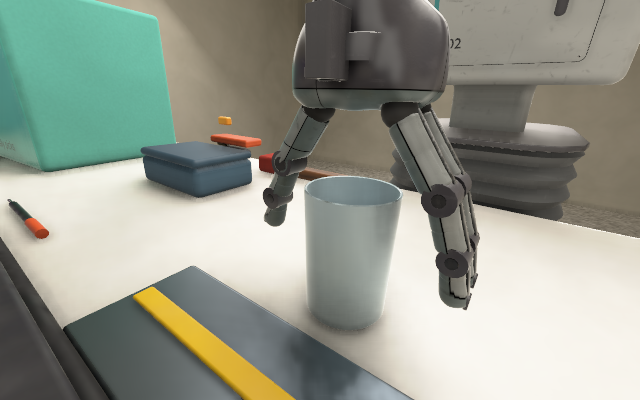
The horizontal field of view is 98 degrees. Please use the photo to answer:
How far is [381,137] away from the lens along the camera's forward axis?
3.681 metres

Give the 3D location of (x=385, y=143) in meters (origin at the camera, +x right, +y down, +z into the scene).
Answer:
(0.861, -0.743, 3.671)

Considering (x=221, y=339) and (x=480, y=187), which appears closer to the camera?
(x=221, y=339)

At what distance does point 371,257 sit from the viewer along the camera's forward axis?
18.4 centimetres

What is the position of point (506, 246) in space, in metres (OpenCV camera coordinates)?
(0.224, 0.056, 0.335)

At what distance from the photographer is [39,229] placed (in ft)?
1.038

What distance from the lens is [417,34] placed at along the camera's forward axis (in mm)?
127

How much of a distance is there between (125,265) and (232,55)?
135.53 inches

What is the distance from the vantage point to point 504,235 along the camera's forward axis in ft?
1.189

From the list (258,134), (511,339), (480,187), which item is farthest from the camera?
(258,134)

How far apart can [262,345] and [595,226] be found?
10.047ft

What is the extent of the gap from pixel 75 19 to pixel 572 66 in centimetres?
89.9

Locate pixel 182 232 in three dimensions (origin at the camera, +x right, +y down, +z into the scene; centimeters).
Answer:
(-17.0, 4.0, 34.5)

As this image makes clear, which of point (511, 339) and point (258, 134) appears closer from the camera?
point (511, 339)

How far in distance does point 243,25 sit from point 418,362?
3785mm

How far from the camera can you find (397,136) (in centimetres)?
14.2

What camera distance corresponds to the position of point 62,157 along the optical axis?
0.583 meters

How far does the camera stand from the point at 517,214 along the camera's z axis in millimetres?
432

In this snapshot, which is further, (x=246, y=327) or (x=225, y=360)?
(x=246, y=327)

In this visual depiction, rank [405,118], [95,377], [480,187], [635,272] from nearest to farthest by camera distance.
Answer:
[405,118]
[95,377]
[635,272]
[480,187]

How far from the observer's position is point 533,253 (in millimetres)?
321

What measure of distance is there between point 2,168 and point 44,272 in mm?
553

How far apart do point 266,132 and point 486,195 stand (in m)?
3.639
